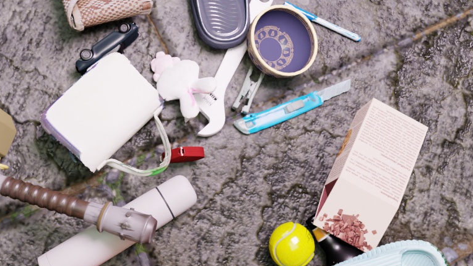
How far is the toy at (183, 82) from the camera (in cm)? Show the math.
Endpoints: (150, 66), (199, 108)
Physical size ≈ 9.8 cm
Size in pixels = sqrt((199 - 150)^2 + (108 - 66)^2) = 65 px
Focal length ≈ 570 px
Depth = focal length * physical size / size in pixels = 570 * 9.8 / 65 = 85.9 cm
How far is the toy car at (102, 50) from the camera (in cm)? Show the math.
Endpoints: (75, 68), (138, 27)
Physical size ≈ 11.3 cm
Size in pixels = sqrt((138 - 75)^2 + (68 - 27)^2) = 75 px
Depth = focal length * physical size / size in pixels = 570 * 11.3 / 75 = 85.9 cm
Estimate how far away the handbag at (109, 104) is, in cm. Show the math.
Endpoints: (63, 145), (140, 72)
Physical size ≈ 15.1 cm
Size in pixels = sqrt((140 - 63)^2 + (145 - 72)^2) = 106 px
Depth = focal length * physical size / size in pixels = 570 * 15.1 / 106 = 81.2 cm
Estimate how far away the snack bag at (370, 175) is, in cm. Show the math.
Endpoints: (399, 111), (341, 239)
Physical size ≈ 21.0 cm
Size in pixels = sqrt((399 - 341)^2 + (239 - 111)^2) = 141 px
Depth = focal length * physical size / size in pixels = 570 * 21.0 / 141 = 84.9 cm
